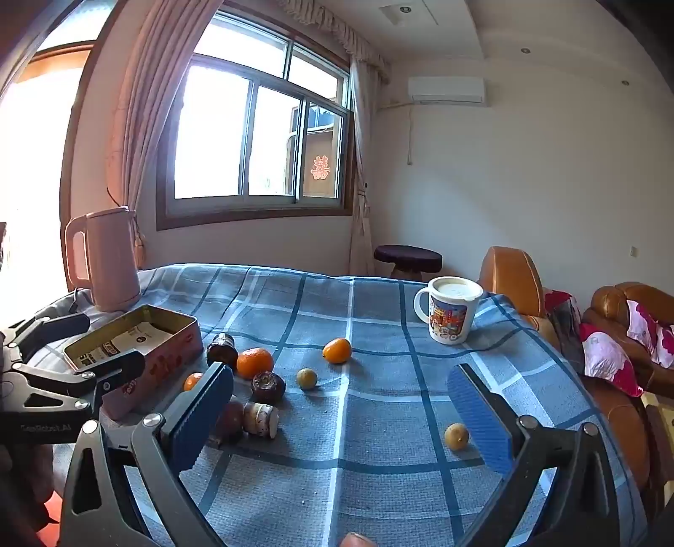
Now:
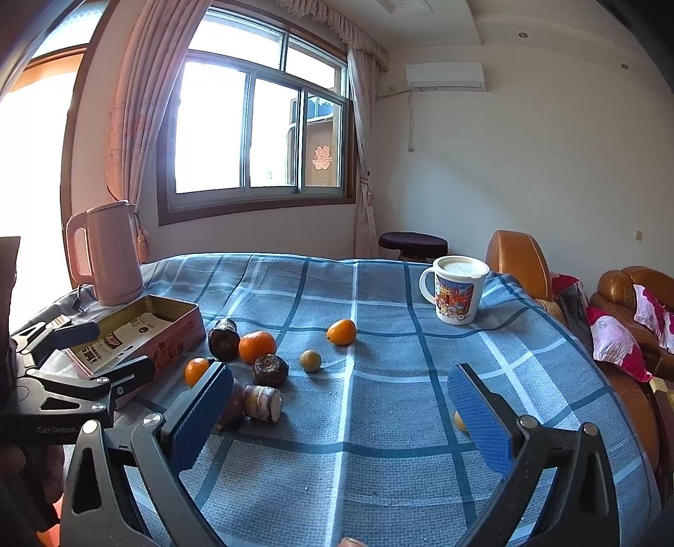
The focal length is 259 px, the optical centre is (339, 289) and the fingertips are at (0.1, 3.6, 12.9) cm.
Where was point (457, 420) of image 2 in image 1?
[447, 438]
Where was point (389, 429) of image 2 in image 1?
[382, 447]
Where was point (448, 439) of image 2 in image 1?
[438, 457]
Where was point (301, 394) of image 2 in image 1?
[297, 411]
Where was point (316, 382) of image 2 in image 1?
[312, 399]
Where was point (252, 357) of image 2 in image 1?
[250, 373]
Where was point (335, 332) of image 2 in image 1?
[331, 350]
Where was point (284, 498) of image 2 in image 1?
[282, 511]
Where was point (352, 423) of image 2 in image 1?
[346, 441]
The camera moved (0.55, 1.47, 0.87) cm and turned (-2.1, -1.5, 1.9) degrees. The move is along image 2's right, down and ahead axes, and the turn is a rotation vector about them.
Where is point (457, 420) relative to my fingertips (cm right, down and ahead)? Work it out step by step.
Match in image 1: (447, 438)
Lens distortion: too large to triangulate
Depth ≈ 21.1 cm
Right of the camera ≈ 11.5 cm
Down from the camera ≈ 12.8 cm
Offset = (right, down, depth) - fingertips = (11.5, 12.8, 21.1) - (0.1, 3.6, 12.9) = (11.4, 9.2, 8.2) cm
Is that point where the fingertips would close? no
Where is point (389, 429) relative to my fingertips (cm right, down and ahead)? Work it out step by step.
Match in image 1: (382, 447)
Lens distortion: too large to triangulate
Depth ≈ 21.7 cm
Right of the camera ≈ 4.7 cm
Down from the camera ≈ 13.3 cm
Offset = (right, down, depth) - fingertips = (4.7, 13.3, 21.7) - (0.1, 3.6, 12.9) = (4.6, 9.7, 8.8) cm
Is that point where the fingertips would close? no
